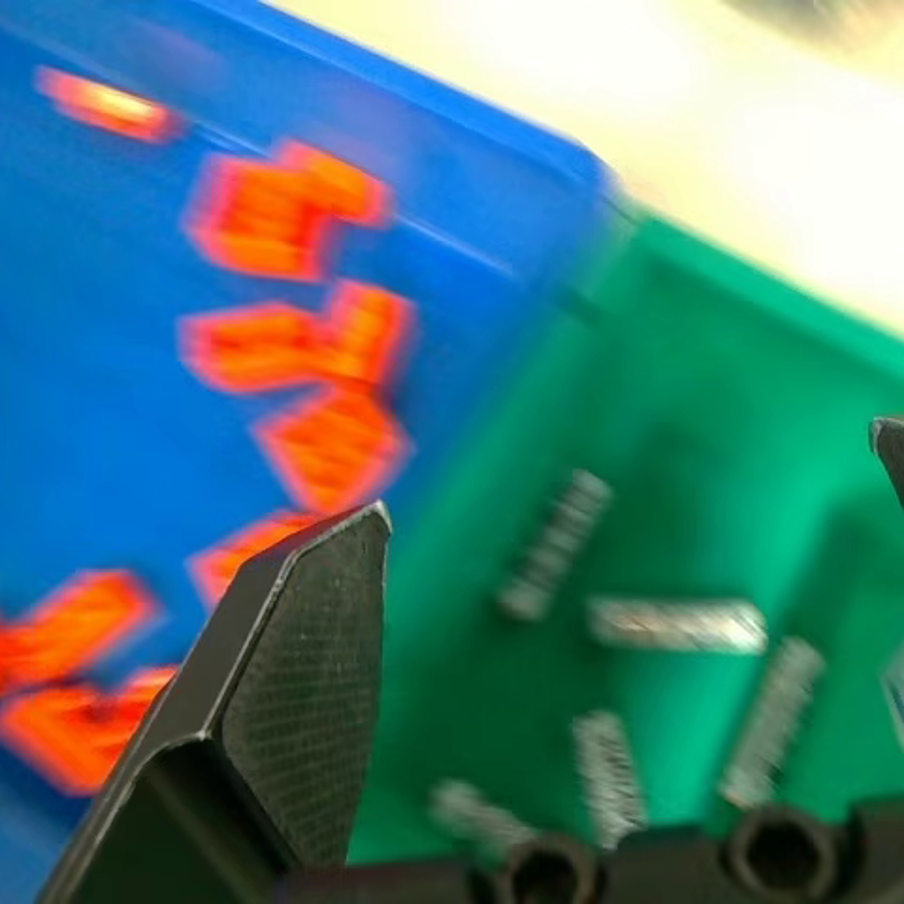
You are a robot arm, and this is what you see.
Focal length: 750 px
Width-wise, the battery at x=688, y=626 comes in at 0.014 m.
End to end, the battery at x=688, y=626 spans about 0.049 m.
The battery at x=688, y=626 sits 0.204 m from the camera.
